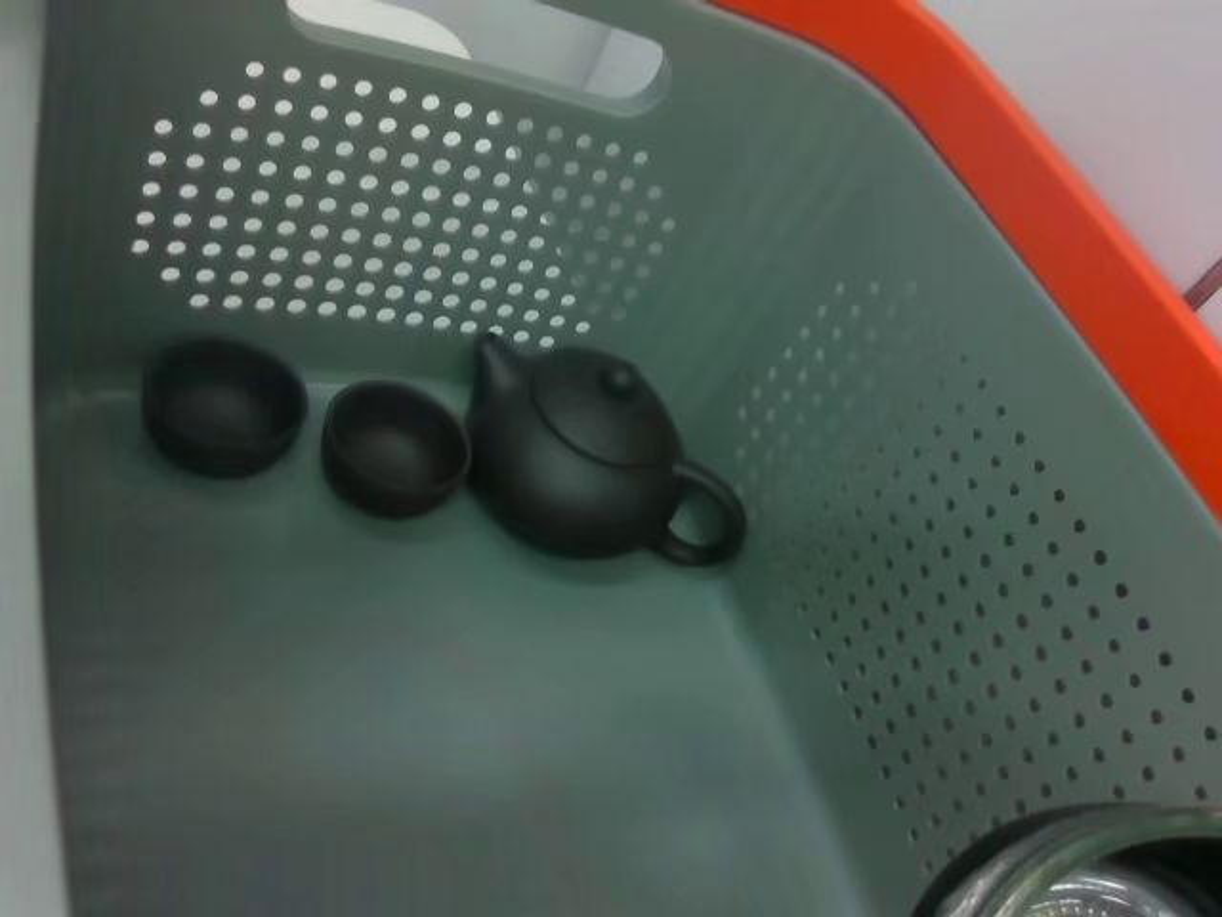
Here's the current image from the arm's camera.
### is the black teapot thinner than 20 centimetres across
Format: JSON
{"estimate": true}

